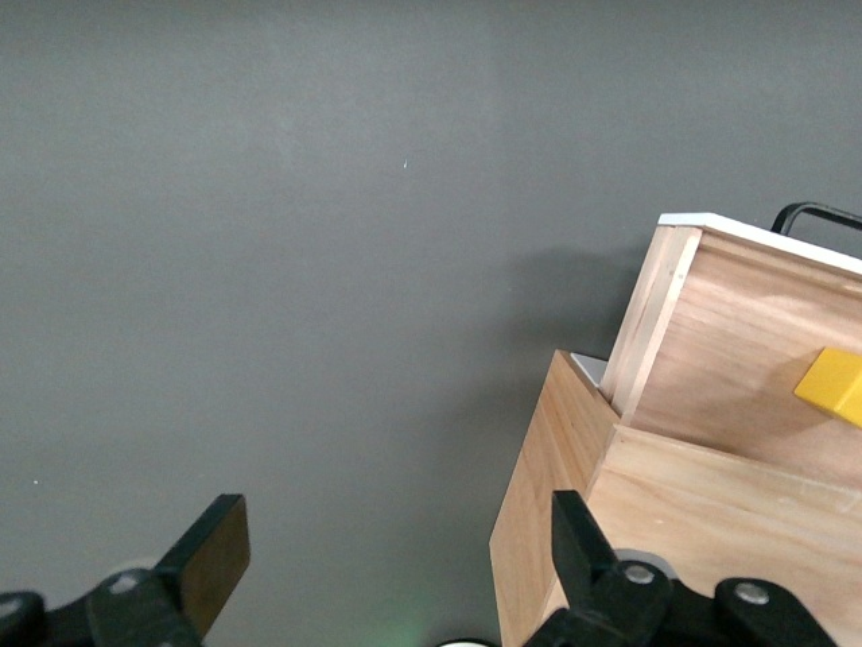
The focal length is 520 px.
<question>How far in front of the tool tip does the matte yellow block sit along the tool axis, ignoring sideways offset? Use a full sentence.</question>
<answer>The approach depth from the fingertips to the matte yellow block is about 24.5 cm.</answer>
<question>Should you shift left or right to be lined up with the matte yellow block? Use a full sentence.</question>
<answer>Relative to my fingers, the matte yellow block is on my right.</answer>
